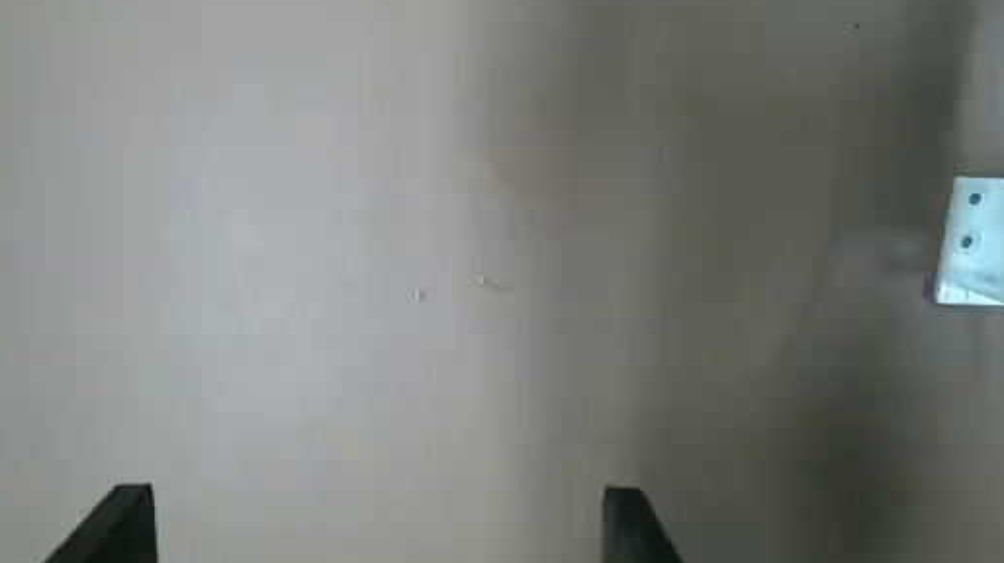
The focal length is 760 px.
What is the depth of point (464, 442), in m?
0.62
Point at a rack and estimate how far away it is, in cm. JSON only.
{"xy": [993, 243], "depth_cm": 57.4}
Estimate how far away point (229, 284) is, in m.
0.59
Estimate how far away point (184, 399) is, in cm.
61.2
